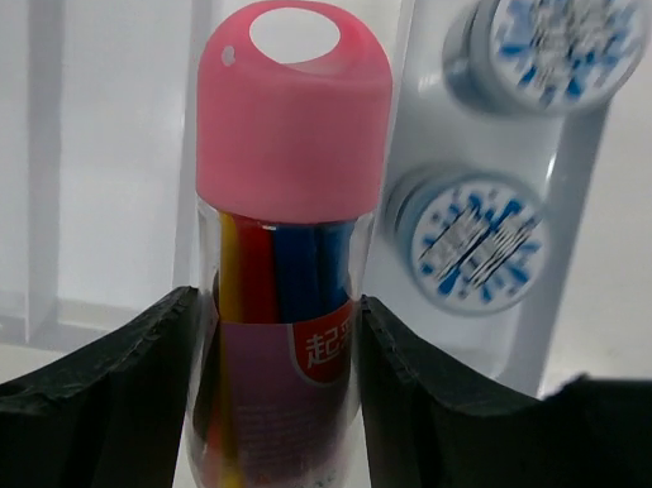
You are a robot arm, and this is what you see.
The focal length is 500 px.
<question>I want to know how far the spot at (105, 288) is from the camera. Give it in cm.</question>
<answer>29.3</answer>
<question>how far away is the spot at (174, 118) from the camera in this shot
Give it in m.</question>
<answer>0.272</answer>
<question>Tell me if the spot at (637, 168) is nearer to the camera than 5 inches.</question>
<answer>No.</answer>
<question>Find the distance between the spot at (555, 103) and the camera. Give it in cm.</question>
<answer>20.7</answer>
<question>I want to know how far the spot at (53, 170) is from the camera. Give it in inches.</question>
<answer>10.9</answer>
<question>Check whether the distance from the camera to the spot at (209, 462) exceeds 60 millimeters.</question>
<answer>Yes.</answer>
